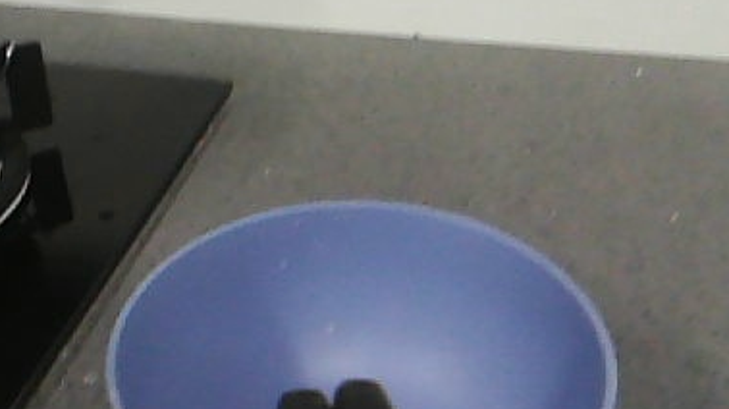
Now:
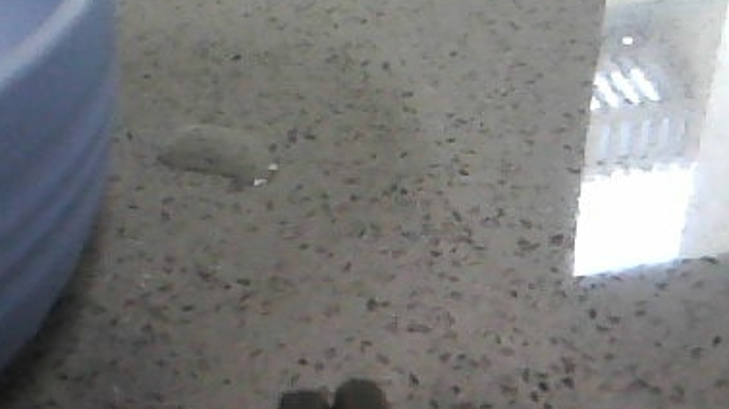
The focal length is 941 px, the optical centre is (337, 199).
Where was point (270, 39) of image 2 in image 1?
[645, 331]
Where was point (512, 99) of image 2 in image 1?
out of view
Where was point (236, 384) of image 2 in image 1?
out of view
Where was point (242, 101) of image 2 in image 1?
[622, 381]
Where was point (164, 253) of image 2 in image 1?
out of view
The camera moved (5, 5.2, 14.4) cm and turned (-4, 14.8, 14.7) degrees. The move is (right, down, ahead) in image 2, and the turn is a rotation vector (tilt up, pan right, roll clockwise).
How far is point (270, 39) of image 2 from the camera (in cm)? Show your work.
Match in image 1: (645, 331)
Lens distortion: small
Without the rotation = (645, 331) rotated by (4, -14.8, -14.7) degrees = (407, 212)
Parallax in y = 212 - 39 = 173 px
Pixels from centre = 212 - 199 = 13 px
Depth = (focal length × move down - pixels from centre × move ahead) / parallax = (941 × 5.2 - 13 × 14.4) / 173 = (4893.2 - 187.2) / 173 = 4706 / 173 = 27.2 cm
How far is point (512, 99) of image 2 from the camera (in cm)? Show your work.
Match in image 1: out of view, so can't triangulate
Depth by eye ≈ 24.1 cm
